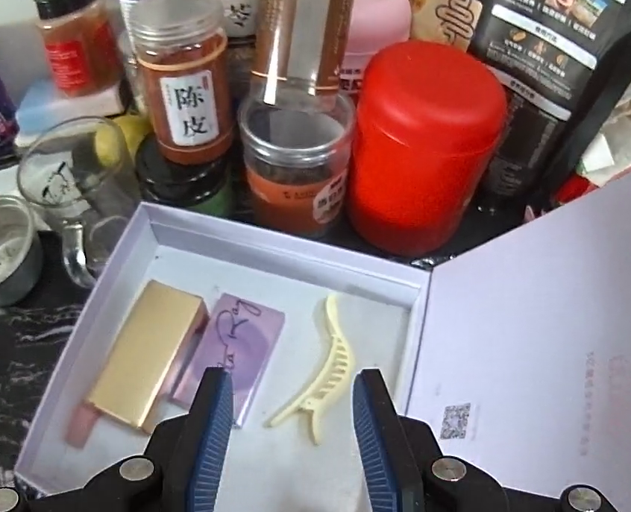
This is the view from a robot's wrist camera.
Camera distance of point (x=300, y=76)?
(A) 12.4 centimeters (B) 26.4 centimeters (C) 18.1 centimeters (D) 38.5 centimeters
Answer: B
depth from camera for point (x=467, y=328)
(A) 24.7 centimeters (B) 50.3 centimeters
Answer: A
Compute the depth of point (x=82, y=323) in camera coordinates.
(A) 127.8 centimeters (B) 13.1 centimeters (C) 59.9 centimeters (D) 28.0 centimeters
Answer: D
I'm trying to figure out if point (x=282, y=53) or point (x=280, y=360) is closer to the camera. Which?
(A) point (x=282, y=53) (B) point (x=280, y=360)
Answer: A
Find the depth of point (x=528, y=63).
(A) 29.5 centimeters (B) 17.1 centimeters
Answer: A
